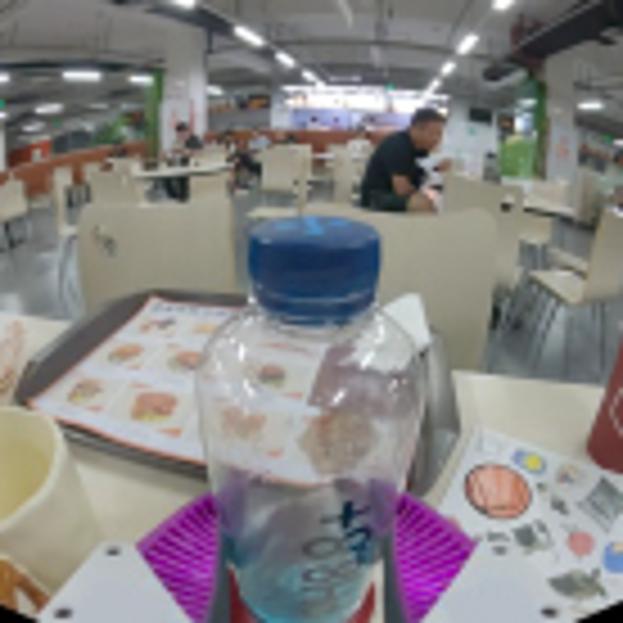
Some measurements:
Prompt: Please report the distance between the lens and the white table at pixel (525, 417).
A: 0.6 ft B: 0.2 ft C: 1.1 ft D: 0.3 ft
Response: C

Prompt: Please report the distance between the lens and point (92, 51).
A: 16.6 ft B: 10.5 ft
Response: A

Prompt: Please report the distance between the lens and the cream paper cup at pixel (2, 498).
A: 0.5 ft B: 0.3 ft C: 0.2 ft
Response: A

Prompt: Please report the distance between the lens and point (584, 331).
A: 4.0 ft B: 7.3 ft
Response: B

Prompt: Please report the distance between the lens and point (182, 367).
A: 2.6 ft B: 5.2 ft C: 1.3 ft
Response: C

